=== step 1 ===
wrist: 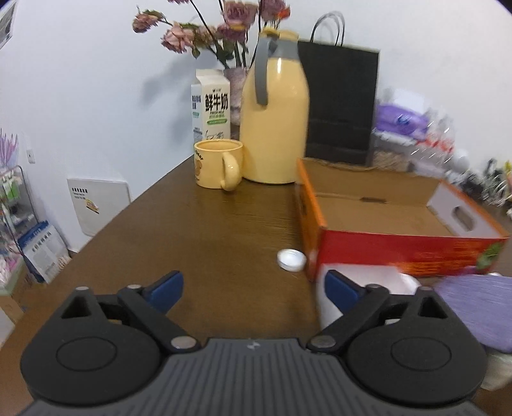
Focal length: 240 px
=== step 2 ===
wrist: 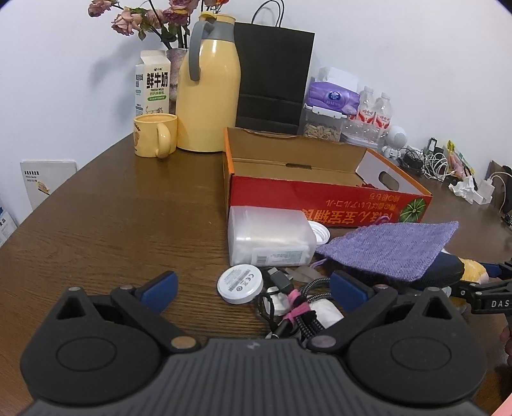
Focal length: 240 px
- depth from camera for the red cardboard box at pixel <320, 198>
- 278 mm
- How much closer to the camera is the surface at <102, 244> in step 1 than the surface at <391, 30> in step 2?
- 219 mm
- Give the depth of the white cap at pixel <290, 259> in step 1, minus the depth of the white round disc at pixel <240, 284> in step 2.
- 74 mm
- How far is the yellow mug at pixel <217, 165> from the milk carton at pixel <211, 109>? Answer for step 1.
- 172 mm
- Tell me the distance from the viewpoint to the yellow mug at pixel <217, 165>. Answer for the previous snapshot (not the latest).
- 417 mm
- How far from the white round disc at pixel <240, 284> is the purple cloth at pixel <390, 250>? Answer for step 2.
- 143 mm
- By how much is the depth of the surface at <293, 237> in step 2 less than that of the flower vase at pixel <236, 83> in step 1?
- 265 mm
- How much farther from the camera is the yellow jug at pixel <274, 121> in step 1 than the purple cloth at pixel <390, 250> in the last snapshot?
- 216 mm
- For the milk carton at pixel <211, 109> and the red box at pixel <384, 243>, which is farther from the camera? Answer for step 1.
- the milk carton
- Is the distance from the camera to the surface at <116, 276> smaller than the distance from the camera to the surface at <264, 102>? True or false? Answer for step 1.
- true
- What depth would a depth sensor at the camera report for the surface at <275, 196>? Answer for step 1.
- 430 mm
